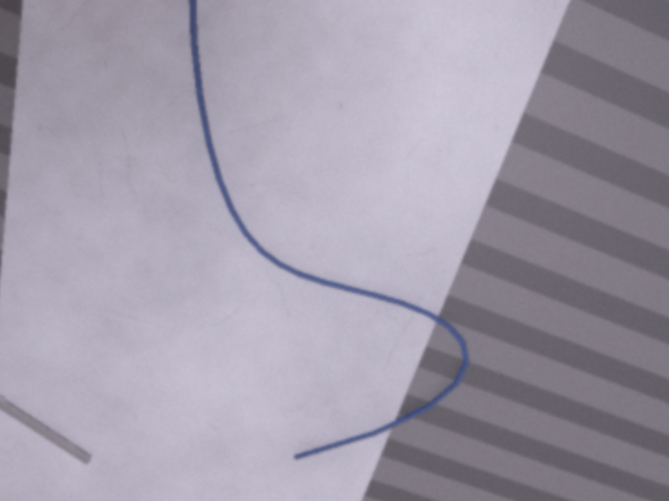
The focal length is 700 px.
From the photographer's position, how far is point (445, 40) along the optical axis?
299mm

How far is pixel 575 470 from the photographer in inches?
15.43

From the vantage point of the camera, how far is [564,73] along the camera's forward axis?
0.304 m

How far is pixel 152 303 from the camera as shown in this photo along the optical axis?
35.0cm

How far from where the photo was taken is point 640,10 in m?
0.294

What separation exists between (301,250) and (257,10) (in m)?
0.109

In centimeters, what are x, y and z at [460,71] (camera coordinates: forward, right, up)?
(30.4, 5.3, 7.6)

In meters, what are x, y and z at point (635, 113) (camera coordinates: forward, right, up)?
(0.311, 0.131, 0.059)

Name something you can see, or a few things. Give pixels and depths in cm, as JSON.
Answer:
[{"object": "hex key", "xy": [30, 423], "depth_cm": 37.5}]

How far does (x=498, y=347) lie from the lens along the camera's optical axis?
0.359 meters

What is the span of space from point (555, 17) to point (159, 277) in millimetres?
214

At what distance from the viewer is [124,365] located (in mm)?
365

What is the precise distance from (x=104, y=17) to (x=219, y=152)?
7.2 centimetres

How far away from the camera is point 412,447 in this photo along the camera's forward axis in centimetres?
38.6
